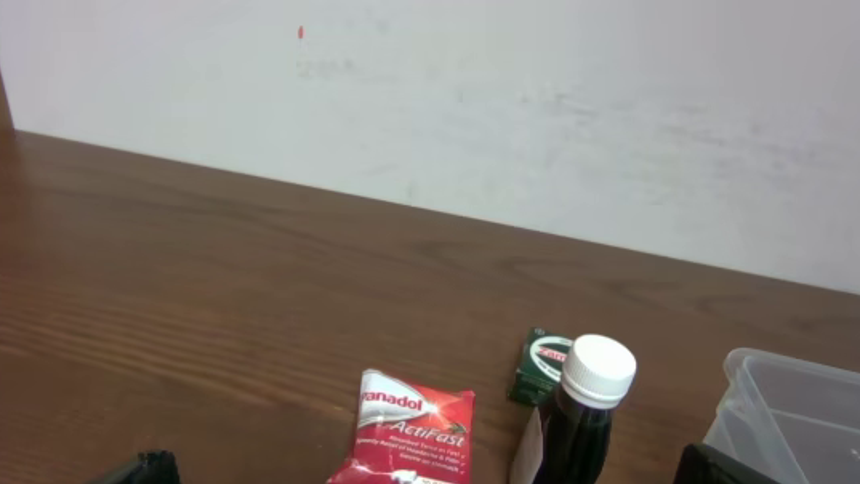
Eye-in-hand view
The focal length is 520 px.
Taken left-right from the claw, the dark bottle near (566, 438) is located 7 centimetres to the right.
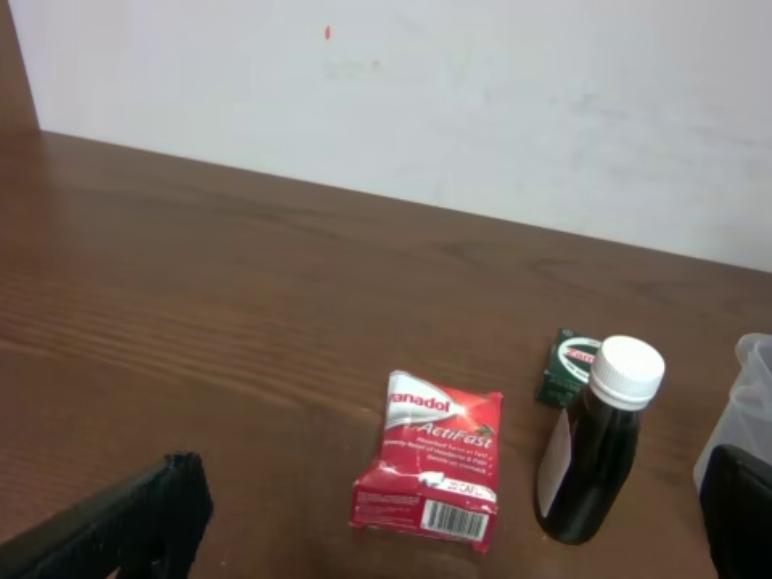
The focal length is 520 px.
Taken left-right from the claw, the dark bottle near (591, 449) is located 7 centimetres to the right.
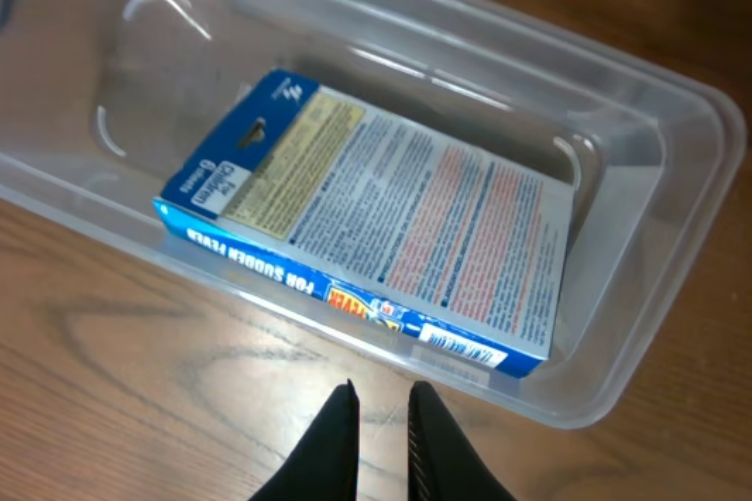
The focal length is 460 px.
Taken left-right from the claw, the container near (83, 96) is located 18 centimetres to the left.
